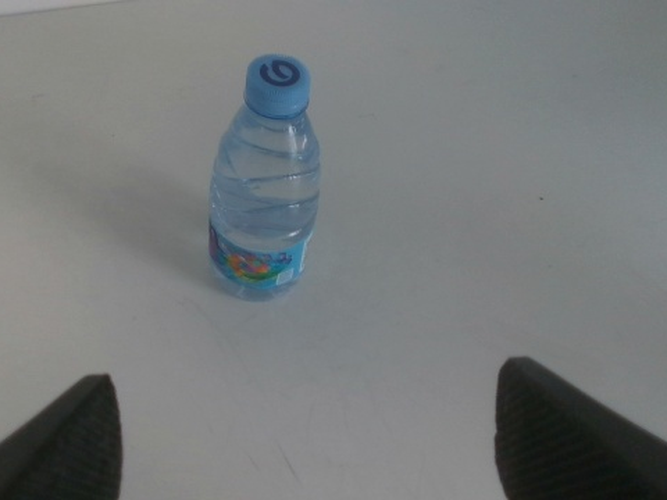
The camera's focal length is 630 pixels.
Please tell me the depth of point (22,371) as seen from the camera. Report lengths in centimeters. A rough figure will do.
I'd estimate 35 cm.
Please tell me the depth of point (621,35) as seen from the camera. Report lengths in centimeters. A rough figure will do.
Somewhere near 69 cm.
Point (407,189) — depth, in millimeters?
Depth: 493 mm.
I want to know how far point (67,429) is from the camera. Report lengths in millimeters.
92 mm, roughly.
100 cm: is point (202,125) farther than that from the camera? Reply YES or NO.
NO
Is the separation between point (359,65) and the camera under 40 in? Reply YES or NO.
YES
